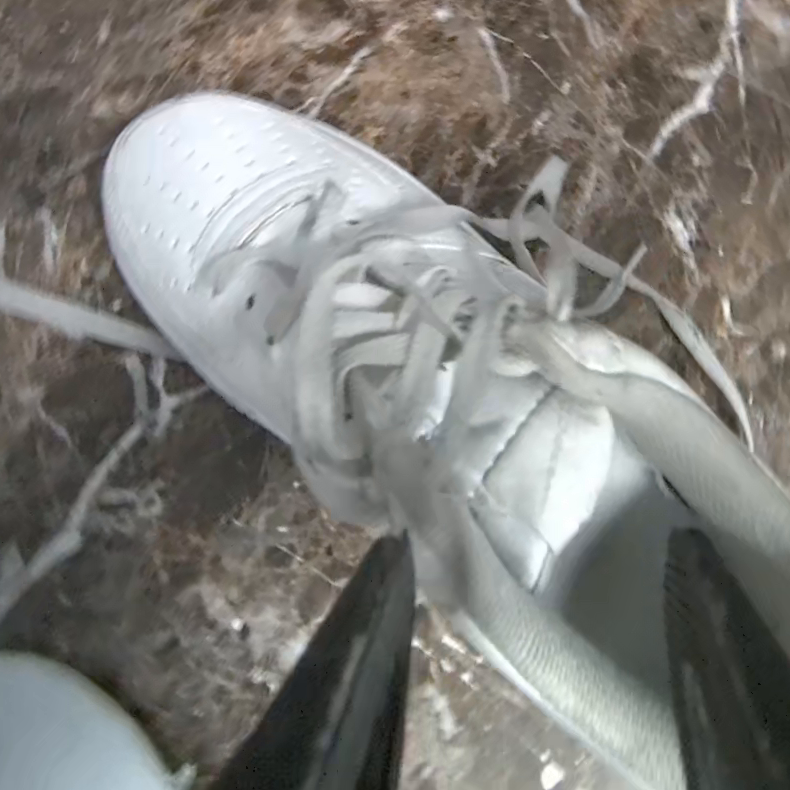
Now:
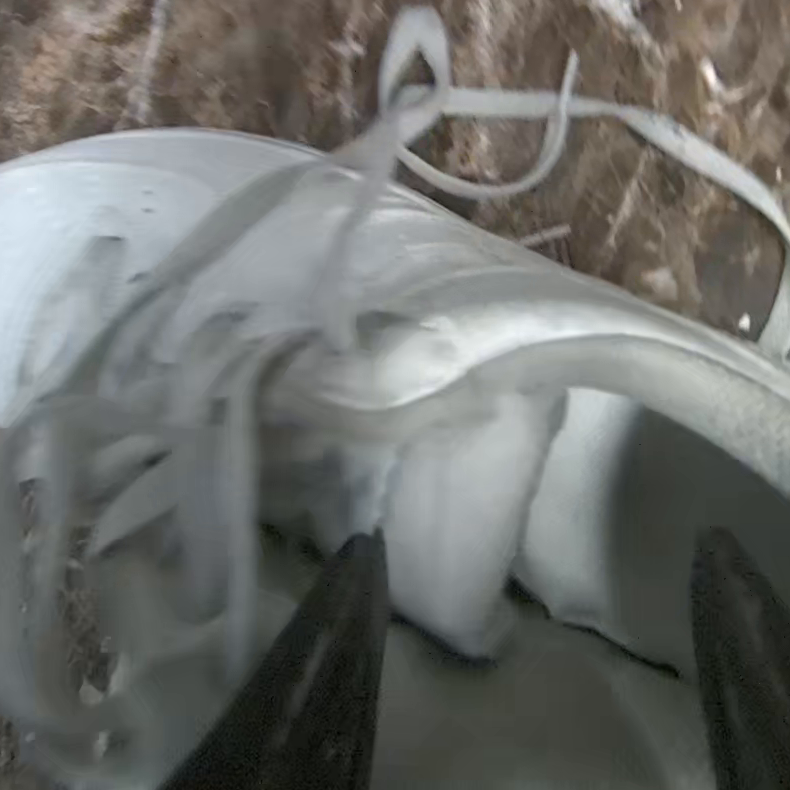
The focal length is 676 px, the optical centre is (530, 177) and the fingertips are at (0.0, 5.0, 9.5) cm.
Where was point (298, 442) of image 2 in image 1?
[508, 360]
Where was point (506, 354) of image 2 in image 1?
[644, 377]
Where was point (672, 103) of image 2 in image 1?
[695, 314]
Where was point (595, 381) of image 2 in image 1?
[647, 440]
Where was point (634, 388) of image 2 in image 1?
[676, 454]
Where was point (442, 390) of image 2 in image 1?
[611, 374]
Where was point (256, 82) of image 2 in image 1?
[407, 142]
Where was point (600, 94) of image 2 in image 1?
[650, 282]
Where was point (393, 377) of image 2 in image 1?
[589, 349]
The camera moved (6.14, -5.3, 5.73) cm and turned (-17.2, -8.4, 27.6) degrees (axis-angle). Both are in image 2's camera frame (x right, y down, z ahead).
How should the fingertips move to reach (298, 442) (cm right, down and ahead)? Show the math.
Match in image 1: (508, 360)
Lens distortion: small
Corrected for the turn = (508, 360) rotated by (17.2, 8.4, -27.6) degrees = (642, 127)
Parallax in x = 642 - 298 = 344 px
Pixels from centre = 642 - 530 = 112 px
Depth = (focal length * move right - pixels from centre * move ahead) / parallax = (676 * 6.14 - 112 * 5.73) / 344 = (4150.64 - 641.76) / 344 = 3508.88 / 344 = 10.2 cm
Right of the camera ~ -3.5 cm
Down from the camera ~ 3.8 cm
Offset = (right, down, depth) - fingertips = (-3.5, 3.8, 10.2) - (0.0, 5.0, 9.5) = (-3.5, -1.2, 0.7) cm
Between the fingers? maybe
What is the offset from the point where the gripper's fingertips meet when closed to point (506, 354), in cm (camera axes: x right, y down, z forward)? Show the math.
Match in image 1: (644, 377)
Lens distortion: small
Corrected for the turn = (644, 377) rotated by (17.2, 8.4, -27.6) degrees = (775, 80)
Parallax in y = 80 - 354 = -274 px
Pixels from centre = 80 - 177 = -97 px
Depth = (focal length * move down - pixels from centre * move ahead) / parallax = (676 * (-5.3) - (-97) * 5.73) / (-274) = (-3582.8 - (-555.81)) / (-274) = -3026.99 / (-274) = 11.0 cm
Right of the camera ~ -0.4 cm
Down from the camera ~ 2.7 cm
Offset = (right, down, depth) - fingertips = (-0.4, 2.7, 11.0) - (0.0, 5.0, 9.5) = (-0.4, -2.3, 1.5) cm
Between the fingers? no
